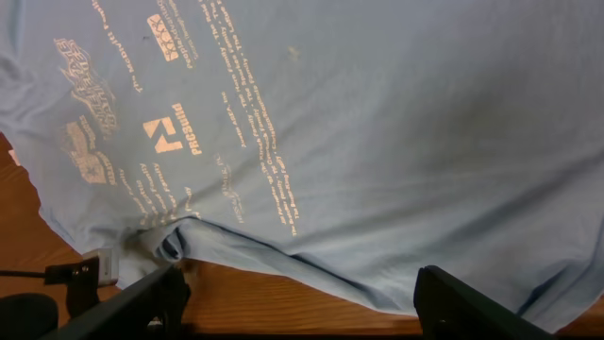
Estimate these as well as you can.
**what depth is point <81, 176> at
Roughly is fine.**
43 centimetres

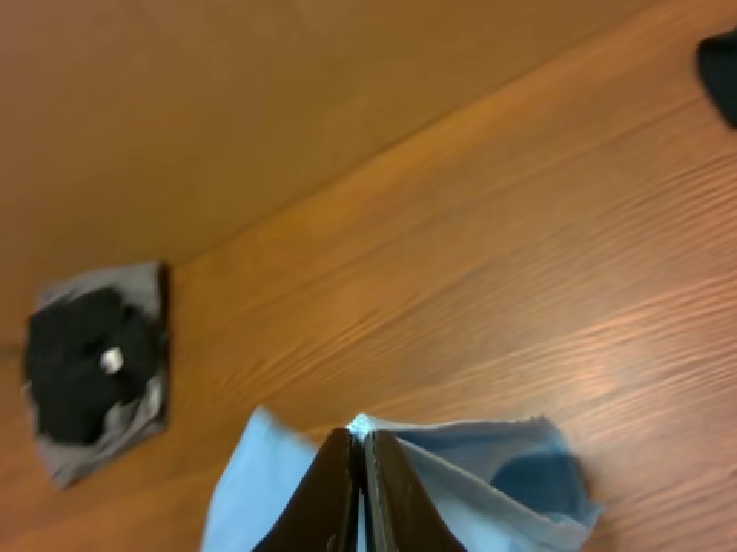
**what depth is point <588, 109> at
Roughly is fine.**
63 centimetres

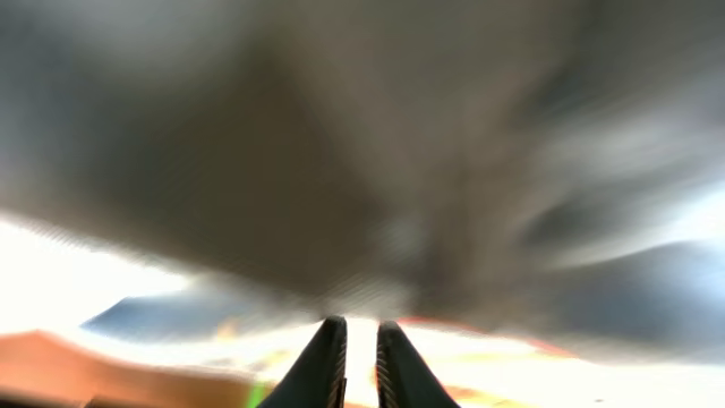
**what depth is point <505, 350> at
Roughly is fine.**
11 centimetres

